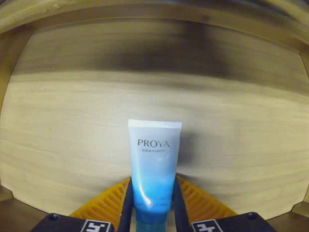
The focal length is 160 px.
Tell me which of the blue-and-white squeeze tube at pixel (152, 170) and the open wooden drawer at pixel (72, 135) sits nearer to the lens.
blue-and-white squeeze tube
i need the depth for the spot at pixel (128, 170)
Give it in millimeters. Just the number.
148
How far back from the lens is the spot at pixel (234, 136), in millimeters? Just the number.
153
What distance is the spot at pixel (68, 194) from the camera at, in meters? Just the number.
0.14
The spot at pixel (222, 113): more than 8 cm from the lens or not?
yes
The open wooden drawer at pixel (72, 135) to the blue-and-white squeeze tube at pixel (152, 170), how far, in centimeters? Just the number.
10
